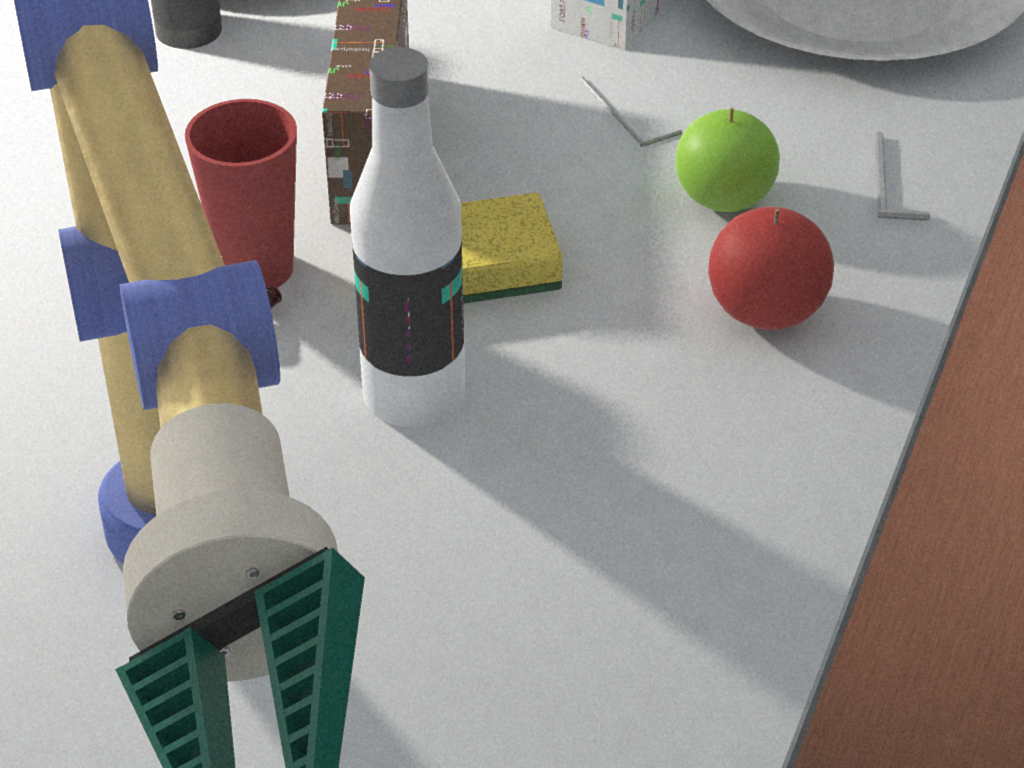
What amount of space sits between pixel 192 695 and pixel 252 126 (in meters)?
0.568

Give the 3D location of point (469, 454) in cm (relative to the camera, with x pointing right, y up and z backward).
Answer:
(-2.4, -4.0, -120.3)

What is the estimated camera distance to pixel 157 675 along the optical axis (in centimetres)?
79.7

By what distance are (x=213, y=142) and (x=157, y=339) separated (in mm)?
403

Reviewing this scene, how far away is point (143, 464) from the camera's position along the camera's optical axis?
43.15 inches

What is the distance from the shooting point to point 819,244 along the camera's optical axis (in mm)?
1244

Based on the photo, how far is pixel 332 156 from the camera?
1314 mm

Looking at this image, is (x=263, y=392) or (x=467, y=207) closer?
(x=263, y=392)

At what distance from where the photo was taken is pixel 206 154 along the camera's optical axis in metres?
1.275

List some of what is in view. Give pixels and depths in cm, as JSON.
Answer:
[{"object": "cup", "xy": [247, 190], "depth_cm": 123.9}]

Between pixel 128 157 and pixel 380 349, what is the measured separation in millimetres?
273

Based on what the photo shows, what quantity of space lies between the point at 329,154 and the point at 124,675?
568 mm

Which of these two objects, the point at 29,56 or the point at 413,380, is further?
the point at 413,380

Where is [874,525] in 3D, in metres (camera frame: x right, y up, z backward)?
(0.199, -0.078, -1.163)

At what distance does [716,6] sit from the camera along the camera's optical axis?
4.880 ft

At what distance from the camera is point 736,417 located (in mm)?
1224

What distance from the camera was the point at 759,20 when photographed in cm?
149.7

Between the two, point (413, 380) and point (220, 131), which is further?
point (220, 131)
